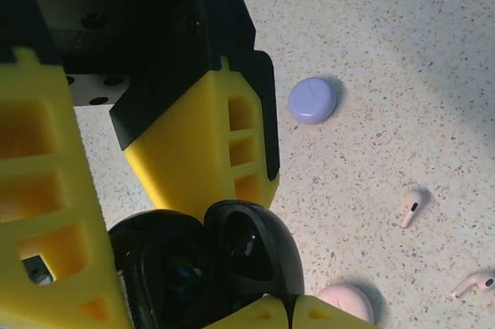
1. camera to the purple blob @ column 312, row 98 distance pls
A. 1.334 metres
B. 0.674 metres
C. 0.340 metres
C
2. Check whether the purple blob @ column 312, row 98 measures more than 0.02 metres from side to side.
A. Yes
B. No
A
